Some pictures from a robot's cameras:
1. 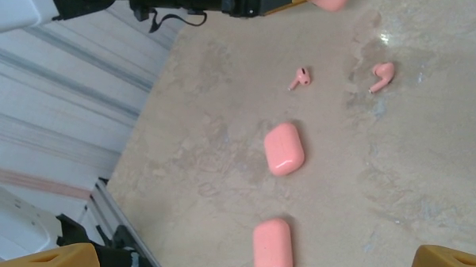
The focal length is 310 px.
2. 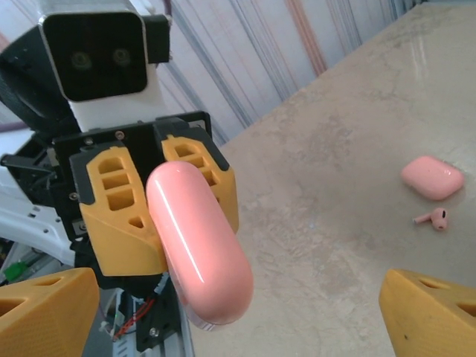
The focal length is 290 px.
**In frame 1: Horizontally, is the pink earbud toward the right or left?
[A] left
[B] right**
[B]

